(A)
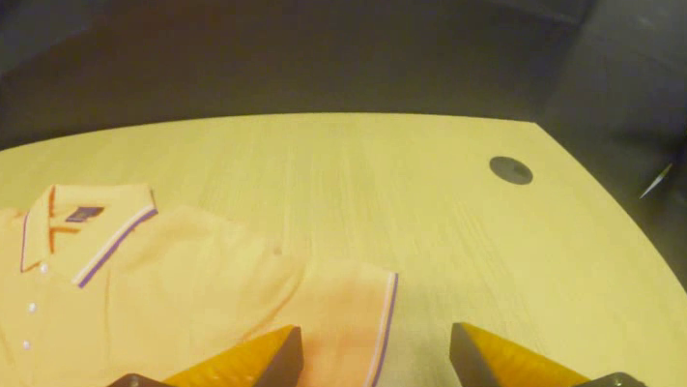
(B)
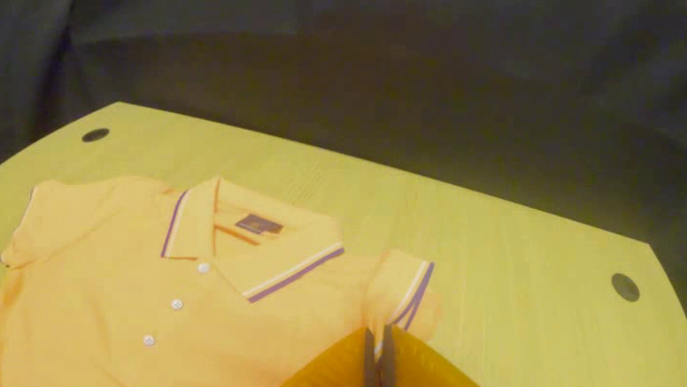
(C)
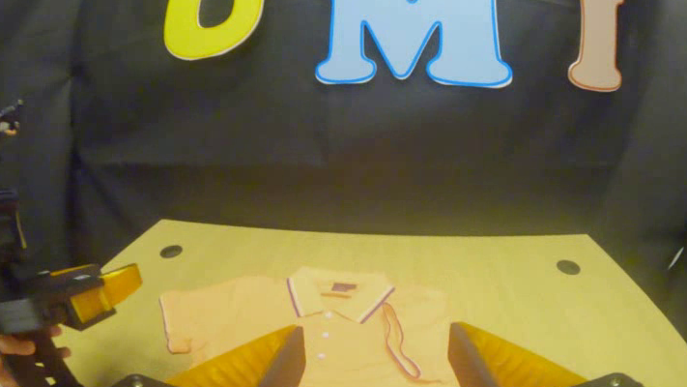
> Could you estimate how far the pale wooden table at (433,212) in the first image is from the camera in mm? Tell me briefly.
Depth: 232 mm.
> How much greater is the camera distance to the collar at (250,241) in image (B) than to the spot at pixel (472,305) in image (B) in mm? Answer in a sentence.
My estimate is 39 mm.
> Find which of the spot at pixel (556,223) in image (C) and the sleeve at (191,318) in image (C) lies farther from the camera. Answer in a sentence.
The spot at pixel (556,223) in image (C) sits farther back.
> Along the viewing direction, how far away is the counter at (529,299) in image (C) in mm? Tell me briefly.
Maybe 420 mm.
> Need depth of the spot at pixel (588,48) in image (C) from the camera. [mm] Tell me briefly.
Looks like 390 mm.
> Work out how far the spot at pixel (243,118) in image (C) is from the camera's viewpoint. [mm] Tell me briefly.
Roughly 596 mm.
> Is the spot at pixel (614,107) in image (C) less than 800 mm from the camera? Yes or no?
Yes.
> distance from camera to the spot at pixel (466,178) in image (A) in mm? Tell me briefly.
Close to 265 mm.
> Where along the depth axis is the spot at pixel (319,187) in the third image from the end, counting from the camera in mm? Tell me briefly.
Depth: 252 mm.
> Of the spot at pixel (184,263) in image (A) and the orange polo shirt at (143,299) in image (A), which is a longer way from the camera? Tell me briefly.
the spot at pixel (184,263) in image (A)
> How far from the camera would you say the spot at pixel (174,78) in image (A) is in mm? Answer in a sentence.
That's 315 mm.
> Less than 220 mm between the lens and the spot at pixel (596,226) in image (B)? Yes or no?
No.
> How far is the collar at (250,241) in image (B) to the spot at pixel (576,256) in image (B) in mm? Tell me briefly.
Somewhere around 361 mm.
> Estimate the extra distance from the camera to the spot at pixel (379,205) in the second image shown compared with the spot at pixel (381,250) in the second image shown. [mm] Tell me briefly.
56 mm, approximately.
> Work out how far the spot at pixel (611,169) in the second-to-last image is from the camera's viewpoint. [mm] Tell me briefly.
Roughly 301 mm.
